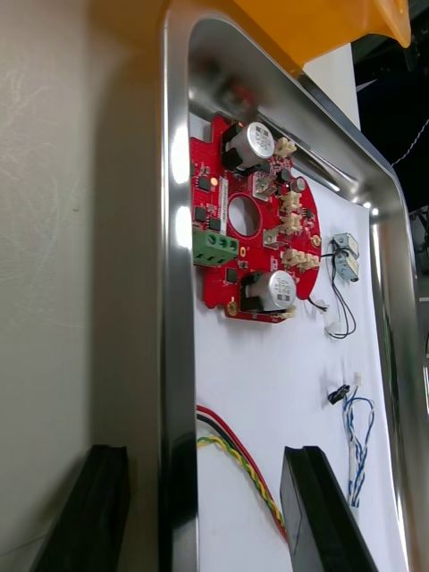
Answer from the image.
Prompt: Judge whether the metal tray near (x=177, y=268) lies more than 200 millimeters away from the camera.
Response: no

Prompt: Which is closer: the spot at pixel (x=218, y=196), the spot at pixel (x=354, y=92)?
Response: the spot at pixel (x=218, y=196)

Prompt: Kindly provide the distance between the spot at pixel (x=255, y=296) and the metal tray near (x=177, y=268). [millimeters]
Response: 56 millimeters

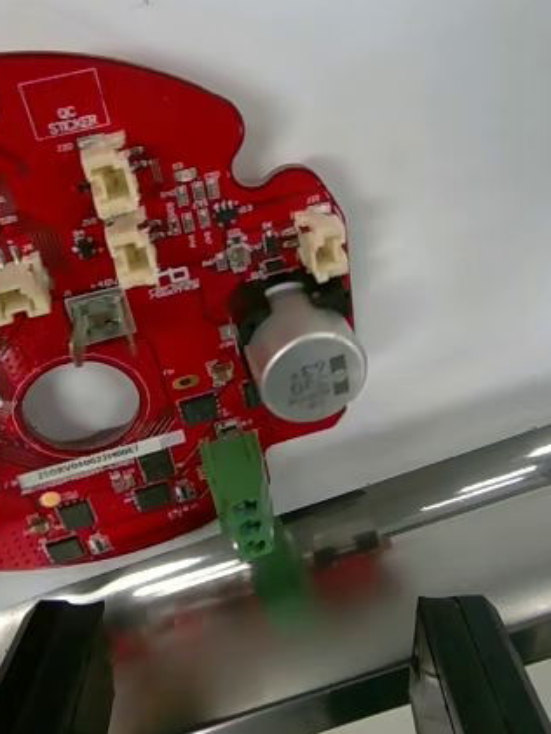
Prompt: Judge whether the circuit board near (x=190, y=285) lies more than 70 millimeters away from the camera.
Response: yes

Prompt: Which is closer: the spot at pixel (x=276, y=584), the spot at pixel (x=443, y=86)?
Response: the spot at pixel (x=443, y=86)

Prompt: Kindly provide the distance between the spot at pixel (x=379, y=417) and the circuit board near (x=190, y=285). [millimeters]
Response: 48 millimeters

